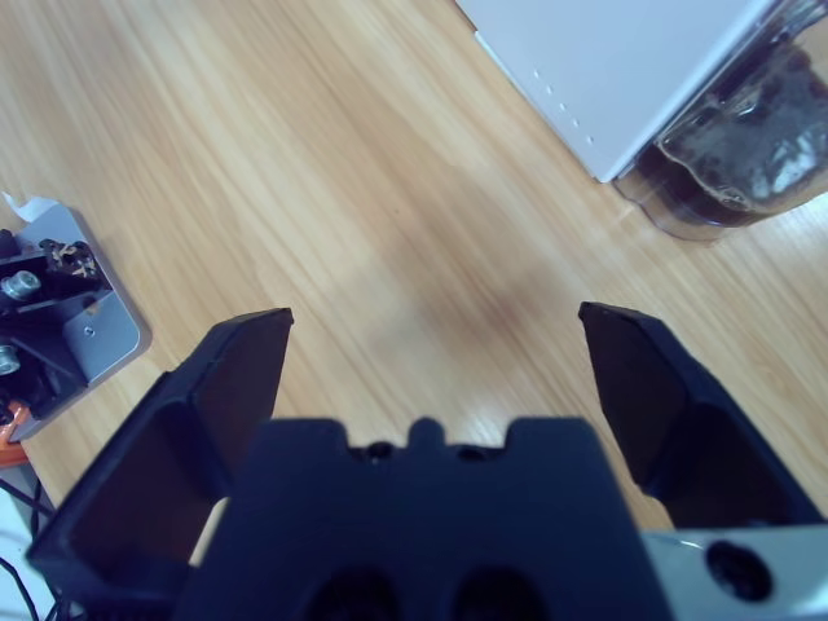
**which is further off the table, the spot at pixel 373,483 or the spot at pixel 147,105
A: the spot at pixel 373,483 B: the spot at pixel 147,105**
A

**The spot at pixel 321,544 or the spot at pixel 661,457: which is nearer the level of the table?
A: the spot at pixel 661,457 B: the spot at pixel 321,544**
A

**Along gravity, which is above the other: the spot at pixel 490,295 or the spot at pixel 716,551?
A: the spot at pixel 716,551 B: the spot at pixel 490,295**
A

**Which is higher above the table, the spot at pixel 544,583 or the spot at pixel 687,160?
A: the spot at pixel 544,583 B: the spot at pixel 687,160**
A

